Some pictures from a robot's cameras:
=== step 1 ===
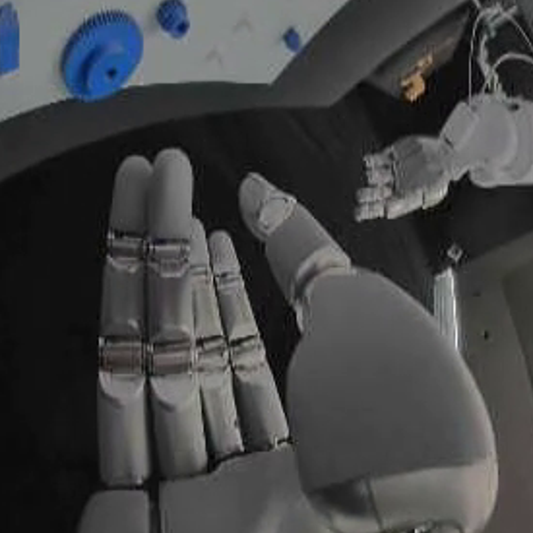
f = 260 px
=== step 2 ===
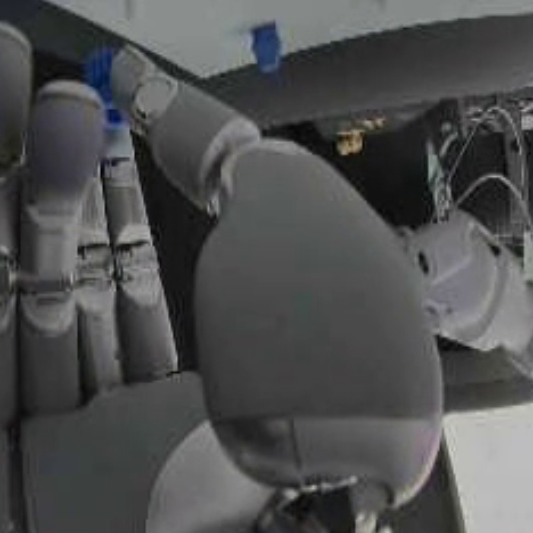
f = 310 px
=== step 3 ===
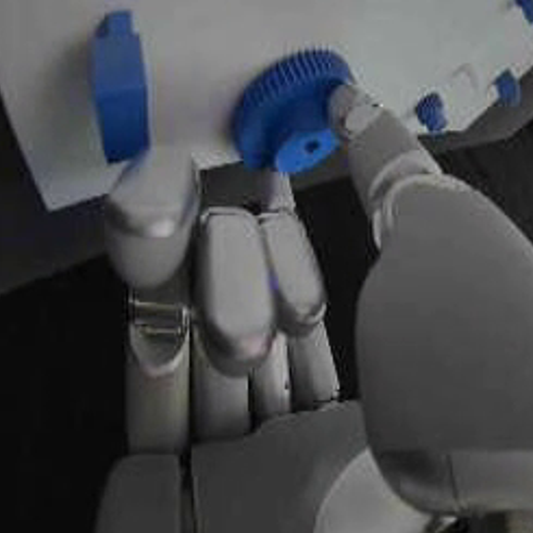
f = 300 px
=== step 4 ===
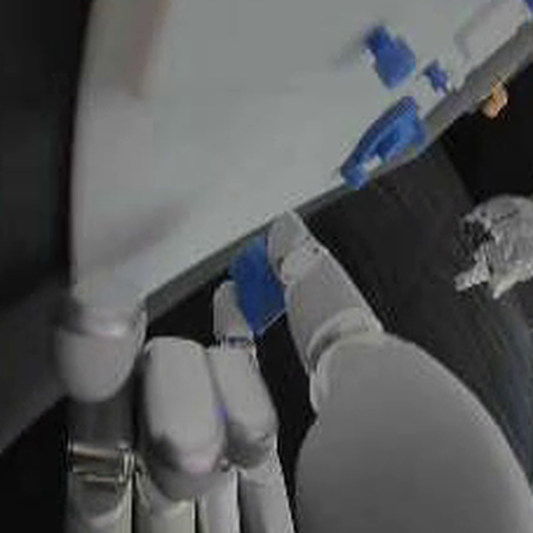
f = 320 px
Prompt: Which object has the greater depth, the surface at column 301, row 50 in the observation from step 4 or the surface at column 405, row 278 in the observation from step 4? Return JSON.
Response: {"result": "surface at column 405, row 278 in the observation from step 4"}

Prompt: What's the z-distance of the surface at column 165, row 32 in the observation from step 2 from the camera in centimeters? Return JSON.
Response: {"result_cm": 17.0}

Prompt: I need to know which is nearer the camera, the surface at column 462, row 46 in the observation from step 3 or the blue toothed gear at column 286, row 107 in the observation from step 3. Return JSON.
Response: {"result": "blue toothed gear at column 286, row 107 in the observation from step 3"}

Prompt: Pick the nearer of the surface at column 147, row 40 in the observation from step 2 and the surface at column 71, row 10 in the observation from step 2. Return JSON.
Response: {"result": "surface at column 71, row 10 in the observation from step 2"}

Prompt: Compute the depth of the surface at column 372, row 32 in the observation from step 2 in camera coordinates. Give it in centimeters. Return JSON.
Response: {"result_cm": 23.7}

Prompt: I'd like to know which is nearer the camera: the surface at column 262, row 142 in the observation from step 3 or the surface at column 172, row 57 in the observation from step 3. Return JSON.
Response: {"result": "surface at column 172, row 57 in the observation from step 3"}

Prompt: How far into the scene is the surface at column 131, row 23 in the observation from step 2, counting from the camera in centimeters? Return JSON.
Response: {"result_cm": 14.7}

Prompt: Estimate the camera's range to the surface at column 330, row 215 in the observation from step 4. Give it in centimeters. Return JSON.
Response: {"result_cm": 98.8}

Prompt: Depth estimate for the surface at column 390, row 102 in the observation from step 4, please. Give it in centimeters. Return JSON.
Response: {"result_cm": 22.2}

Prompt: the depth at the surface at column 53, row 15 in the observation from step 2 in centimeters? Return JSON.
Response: {"result_cm": 11.9}

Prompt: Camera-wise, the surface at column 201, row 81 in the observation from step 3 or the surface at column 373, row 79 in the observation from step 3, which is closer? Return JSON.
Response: {"result": "surface at column 201, row 81 in the observation from step 3"}

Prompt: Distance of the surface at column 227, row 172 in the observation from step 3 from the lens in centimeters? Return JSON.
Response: {"result_cm": 17.5}

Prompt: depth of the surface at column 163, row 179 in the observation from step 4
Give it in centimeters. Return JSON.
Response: {"result_cm": 10.1}

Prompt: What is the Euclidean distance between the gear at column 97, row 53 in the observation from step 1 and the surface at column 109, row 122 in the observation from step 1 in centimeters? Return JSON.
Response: {"result_cm": 10.7}

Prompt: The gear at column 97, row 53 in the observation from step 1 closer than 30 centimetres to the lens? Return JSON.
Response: {"result": true}

